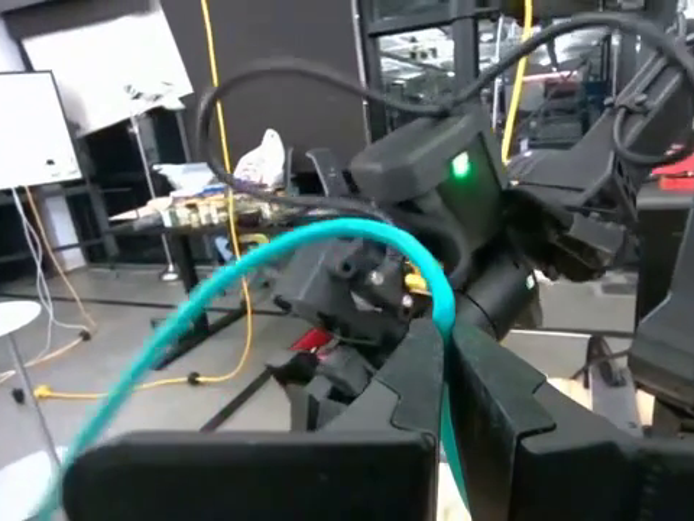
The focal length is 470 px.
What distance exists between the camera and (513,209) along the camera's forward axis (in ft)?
0.840

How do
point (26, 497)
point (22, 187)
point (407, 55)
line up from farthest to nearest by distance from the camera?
point (22, 187), point (407, 55), point (26, 497)

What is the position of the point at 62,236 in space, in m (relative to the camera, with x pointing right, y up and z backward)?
(-2.587, 0.218, -4.517)

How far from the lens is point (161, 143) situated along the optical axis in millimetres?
4018

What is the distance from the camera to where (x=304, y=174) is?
3.400 m

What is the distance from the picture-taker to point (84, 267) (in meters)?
4.831

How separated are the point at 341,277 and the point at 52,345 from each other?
3.497 m

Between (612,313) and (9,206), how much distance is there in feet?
14.742

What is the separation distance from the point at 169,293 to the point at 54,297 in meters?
0.999

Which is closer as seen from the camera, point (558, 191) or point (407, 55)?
point (558, 191)

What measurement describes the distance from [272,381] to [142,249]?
299.9 centimetres

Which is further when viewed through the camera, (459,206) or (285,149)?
(285,149)

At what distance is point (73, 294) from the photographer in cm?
402.7

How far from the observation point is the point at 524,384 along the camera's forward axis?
0.229 ft

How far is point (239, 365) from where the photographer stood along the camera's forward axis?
2.542 metres

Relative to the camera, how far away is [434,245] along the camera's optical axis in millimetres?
239

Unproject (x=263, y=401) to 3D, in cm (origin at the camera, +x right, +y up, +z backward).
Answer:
(-37.2, -64.1, -216.1)
